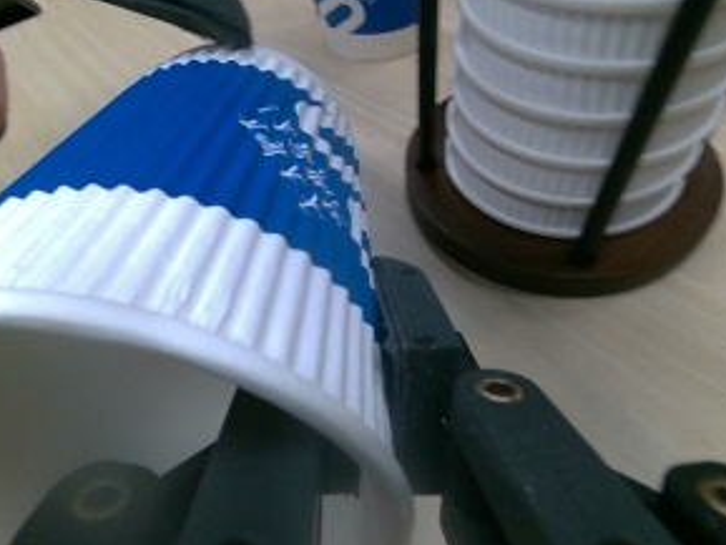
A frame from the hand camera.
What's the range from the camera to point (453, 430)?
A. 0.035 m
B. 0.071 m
B.
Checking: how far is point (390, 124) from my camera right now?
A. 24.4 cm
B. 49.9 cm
A.
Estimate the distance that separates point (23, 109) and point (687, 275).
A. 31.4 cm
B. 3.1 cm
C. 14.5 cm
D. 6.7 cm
A.
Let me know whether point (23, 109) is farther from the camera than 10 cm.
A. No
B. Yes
B.
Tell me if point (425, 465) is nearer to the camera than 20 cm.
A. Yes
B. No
A.
